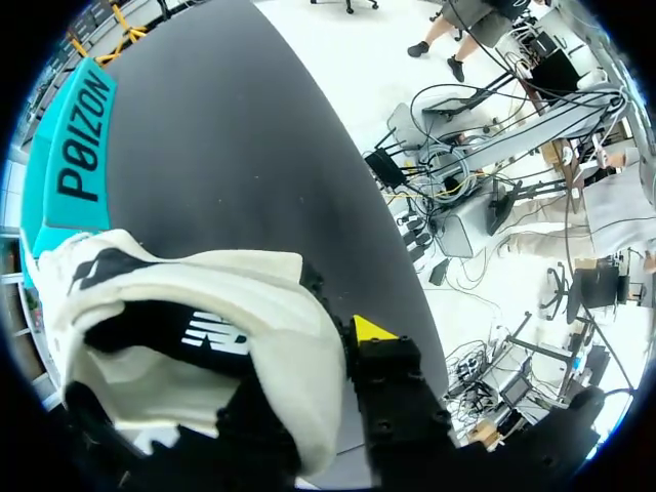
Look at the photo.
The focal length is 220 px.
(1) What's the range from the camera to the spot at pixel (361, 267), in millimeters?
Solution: About 281 mm.
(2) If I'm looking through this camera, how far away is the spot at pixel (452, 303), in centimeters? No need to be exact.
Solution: It's roughly 118 cm from the lens.
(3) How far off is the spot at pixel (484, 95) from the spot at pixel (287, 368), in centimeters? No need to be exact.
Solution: About 133 cm apart.
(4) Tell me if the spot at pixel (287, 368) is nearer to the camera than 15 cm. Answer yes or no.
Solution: Yes.
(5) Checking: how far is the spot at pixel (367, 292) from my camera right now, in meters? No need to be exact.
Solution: 0.28 m from the camera.
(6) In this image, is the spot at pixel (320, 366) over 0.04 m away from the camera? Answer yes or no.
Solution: Yes.
